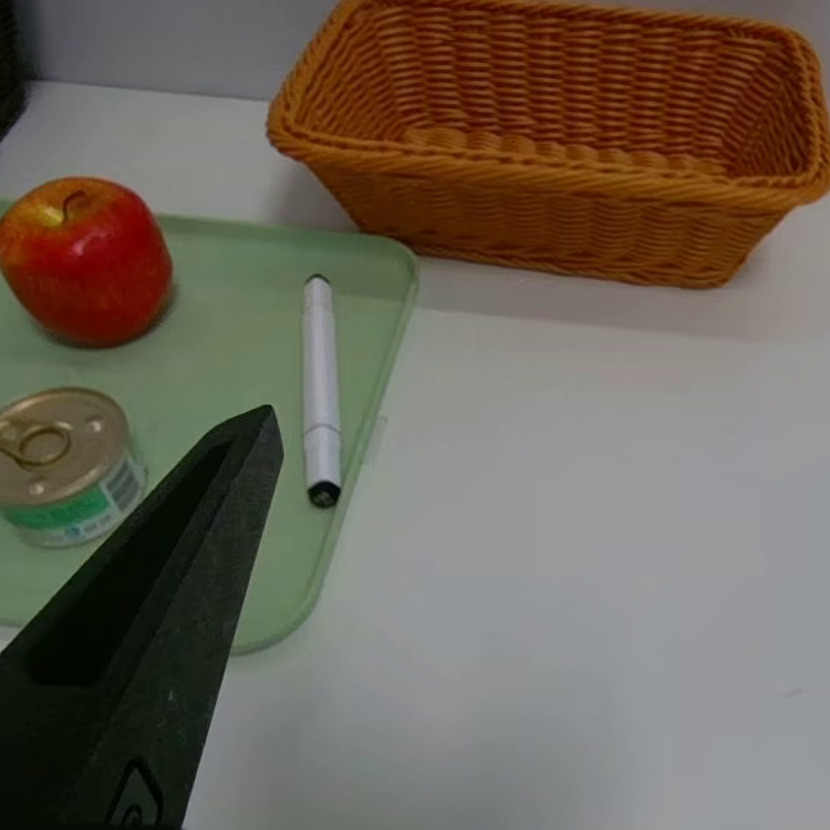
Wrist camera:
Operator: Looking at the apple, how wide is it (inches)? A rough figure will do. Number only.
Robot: 3
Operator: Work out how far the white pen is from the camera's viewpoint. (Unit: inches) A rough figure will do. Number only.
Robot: 18
